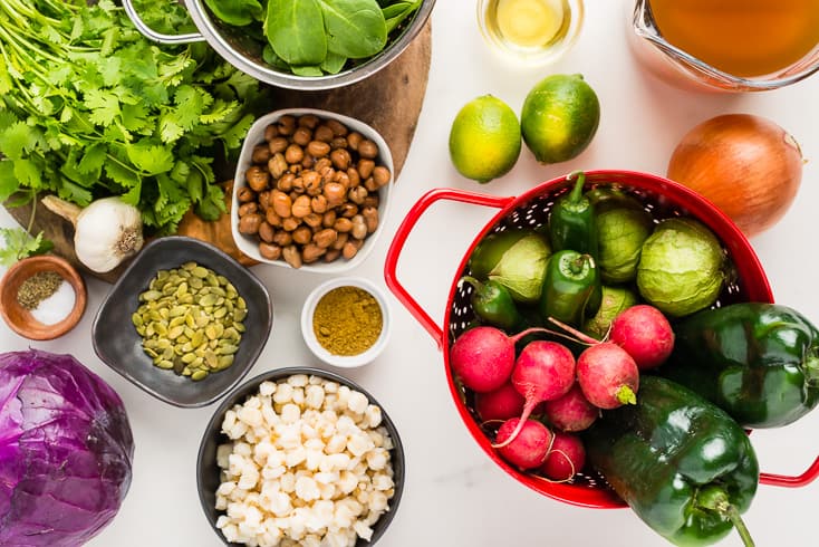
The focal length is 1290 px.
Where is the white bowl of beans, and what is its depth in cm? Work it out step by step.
Position in the image: (310, 190)
Edge pixels: (267, 262), (354, 118)
Size in pixels = √((354 - 267)² + (262 - 118)²) = 168 px
Physical size ≈ 11.1 cm
Distance = focal length · physical size / size in pixels = 1290 · 11.1 / 168 = 85.2 cm
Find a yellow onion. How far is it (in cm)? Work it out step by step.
Position in the image: (741, 168)
Edge pixels: (681, 141), (796, 194)
Size in pixels = √((796 - 681)² + (194 - 141)²) = 127 px
Physical size ≈ 8.2 cm
Distance = focal length · physical size / size in pixels = 1290 · 8.2 / 127 = 83.3 cm
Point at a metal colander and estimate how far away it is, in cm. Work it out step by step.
Position in the image: (538, 214)
Edge pixels: (444, 355), (719, 211)
Size in pixels = √((719 - 444)² + (355 - 211)²) = 310 px
Physical size ≈ 19.2 cm
Distance = focal length · physical size / size in pixels = 1290 · 19.2 / 310 = 79.9 cm
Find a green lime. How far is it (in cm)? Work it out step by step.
Position in the image: (559, 117)
Edge pixels: (542, 162), (577, 74)
Size in pixels = √((577 - 542)² + (162 - 74)²) = 95 px
Physical size ≈ 6.2 cm
Distance = focal length · physical size / size in pixels = 1290 · 6.2 / 95 = 84.2 cm
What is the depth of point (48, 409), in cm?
82.8
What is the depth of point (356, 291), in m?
0.889
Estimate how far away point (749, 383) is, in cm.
75.1
